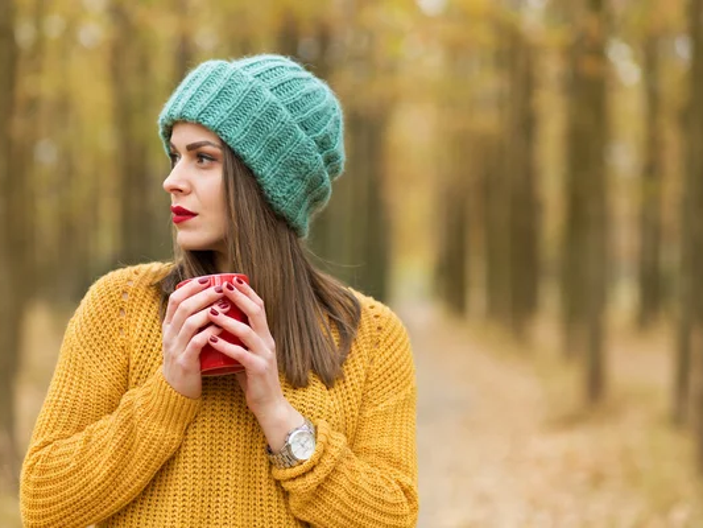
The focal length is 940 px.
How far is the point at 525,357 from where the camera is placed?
16.4m

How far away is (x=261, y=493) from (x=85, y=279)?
24.9 meters

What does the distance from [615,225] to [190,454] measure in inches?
912

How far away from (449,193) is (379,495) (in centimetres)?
2473

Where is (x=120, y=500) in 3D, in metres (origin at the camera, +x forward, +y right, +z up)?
(2.15, -0.53, -0.55)

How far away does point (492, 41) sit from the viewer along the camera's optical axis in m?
14.0

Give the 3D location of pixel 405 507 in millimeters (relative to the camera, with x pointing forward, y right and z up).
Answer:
(2288, 132, -595)

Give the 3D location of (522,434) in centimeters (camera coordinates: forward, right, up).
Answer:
(1041, 190, -189)

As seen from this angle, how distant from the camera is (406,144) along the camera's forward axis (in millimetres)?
28475

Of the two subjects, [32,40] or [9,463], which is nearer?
[9,463]

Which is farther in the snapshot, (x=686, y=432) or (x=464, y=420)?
(x=464, y=420)

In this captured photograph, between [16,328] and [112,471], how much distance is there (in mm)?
5936

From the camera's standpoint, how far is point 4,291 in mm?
7169

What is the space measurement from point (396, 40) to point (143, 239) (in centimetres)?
500

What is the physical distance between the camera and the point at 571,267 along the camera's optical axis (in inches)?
481

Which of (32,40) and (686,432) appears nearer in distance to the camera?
(686,432)

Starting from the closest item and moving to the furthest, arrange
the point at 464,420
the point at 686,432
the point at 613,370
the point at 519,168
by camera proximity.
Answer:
the point at 686,432 → the point at 464,420 → the point at 613,370 → the point at 519,168

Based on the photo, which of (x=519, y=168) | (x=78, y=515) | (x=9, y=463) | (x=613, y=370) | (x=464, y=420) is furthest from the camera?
(x=519, y=168)

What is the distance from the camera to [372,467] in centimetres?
229

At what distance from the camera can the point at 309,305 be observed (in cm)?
244

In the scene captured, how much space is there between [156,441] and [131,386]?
198 mm

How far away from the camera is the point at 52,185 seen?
19.5 metres

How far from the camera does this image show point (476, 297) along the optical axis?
30.2m
